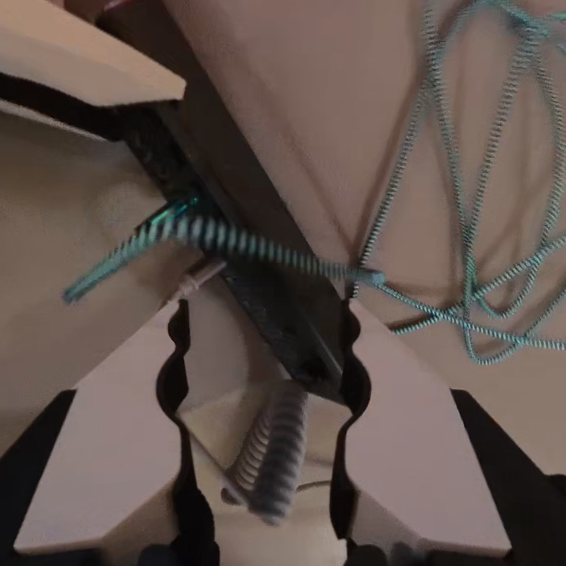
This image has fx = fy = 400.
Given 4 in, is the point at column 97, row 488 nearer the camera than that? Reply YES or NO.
YES
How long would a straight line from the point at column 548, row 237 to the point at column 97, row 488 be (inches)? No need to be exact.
10
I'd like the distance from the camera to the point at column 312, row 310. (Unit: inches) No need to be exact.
7
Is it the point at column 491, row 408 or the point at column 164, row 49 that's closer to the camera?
point at column 164, row 49
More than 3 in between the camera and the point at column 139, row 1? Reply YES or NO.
YES
